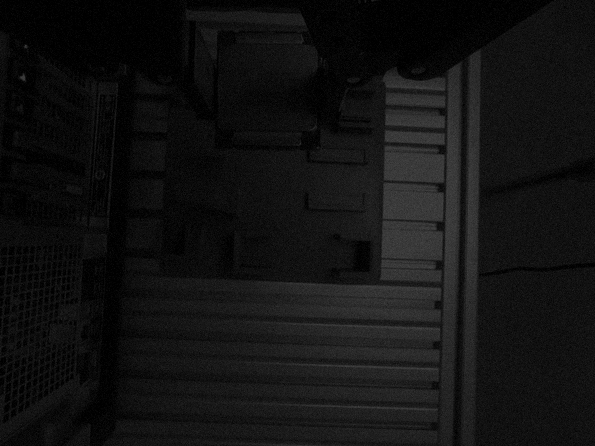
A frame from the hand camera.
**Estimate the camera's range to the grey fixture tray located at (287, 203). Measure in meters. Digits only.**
0.364

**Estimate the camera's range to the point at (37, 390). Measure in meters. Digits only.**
0.257

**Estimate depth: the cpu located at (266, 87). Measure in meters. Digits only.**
0.156

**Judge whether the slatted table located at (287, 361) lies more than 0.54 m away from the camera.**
No

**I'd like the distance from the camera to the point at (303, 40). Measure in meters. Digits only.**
0.159

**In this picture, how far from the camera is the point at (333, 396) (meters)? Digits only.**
0.361

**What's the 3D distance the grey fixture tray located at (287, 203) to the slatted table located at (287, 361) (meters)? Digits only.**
0.157

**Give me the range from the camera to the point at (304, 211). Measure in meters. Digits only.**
0.364

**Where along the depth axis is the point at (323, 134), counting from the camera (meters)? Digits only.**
0.368

